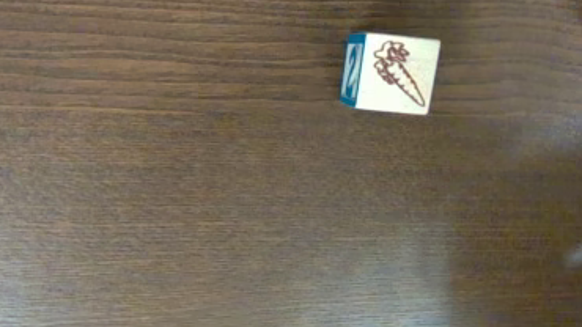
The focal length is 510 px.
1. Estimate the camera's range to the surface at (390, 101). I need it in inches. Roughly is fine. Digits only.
8
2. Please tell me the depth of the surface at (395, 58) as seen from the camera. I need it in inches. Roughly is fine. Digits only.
8
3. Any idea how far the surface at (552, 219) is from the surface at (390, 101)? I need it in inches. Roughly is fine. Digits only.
5
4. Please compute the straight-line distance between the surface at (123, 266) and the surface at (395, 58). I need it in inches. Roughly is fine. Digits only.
6
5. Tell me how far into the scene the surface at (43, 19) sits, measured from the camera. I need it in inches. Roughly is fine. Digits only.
8
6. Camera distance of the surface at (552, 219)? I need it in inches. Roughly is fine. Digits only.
11
